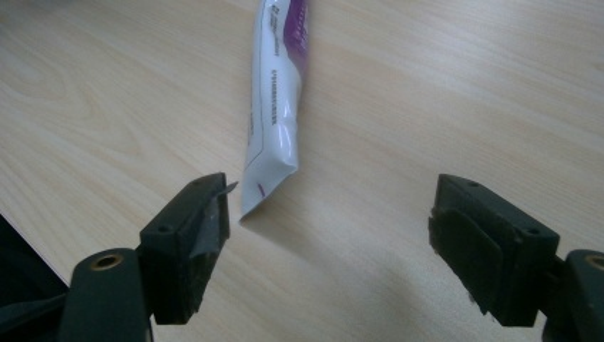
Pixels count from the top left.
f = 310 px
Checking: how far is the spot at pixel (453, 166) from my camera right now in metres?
Approx. 0.152 m
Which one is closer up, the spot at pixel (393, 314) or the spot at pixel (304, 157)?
The spot at pixel (393, 314)
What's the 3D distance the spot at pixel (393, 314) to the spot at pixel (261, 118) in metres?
Approx. 0.095 m
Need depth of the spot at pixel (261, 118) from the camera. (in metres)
Approx. 0.130 m
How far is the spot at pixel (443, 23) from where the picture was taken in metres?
Approx. 0.205 m
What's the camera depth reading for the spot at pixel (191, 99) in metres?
Approx. 0.184 m
